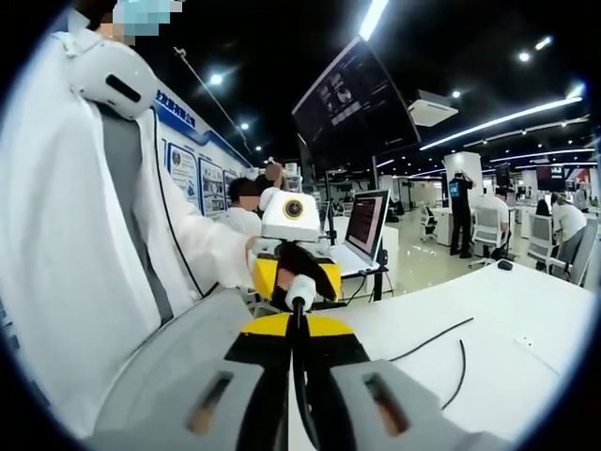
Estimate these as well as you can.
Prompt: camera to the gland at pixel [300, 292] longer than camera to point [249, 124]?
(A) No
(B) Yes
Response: (A)

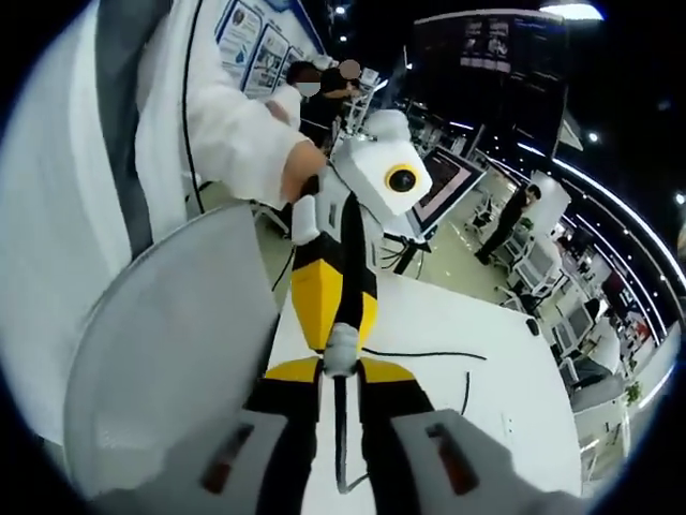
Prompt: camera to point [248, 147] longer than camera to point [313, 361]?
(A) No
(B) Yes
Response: (B)

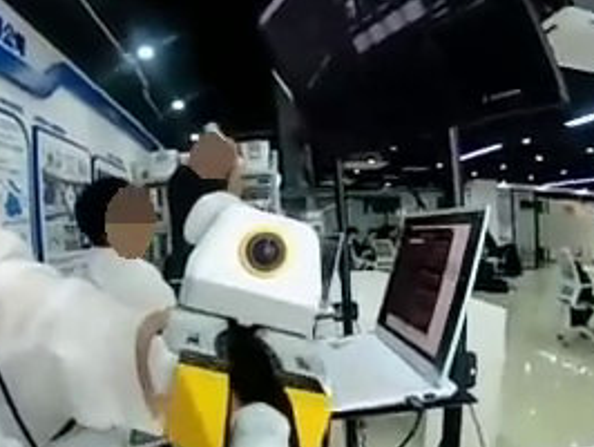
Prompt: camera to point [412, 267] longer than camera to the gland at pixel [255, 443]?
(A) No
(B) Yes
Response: (B)

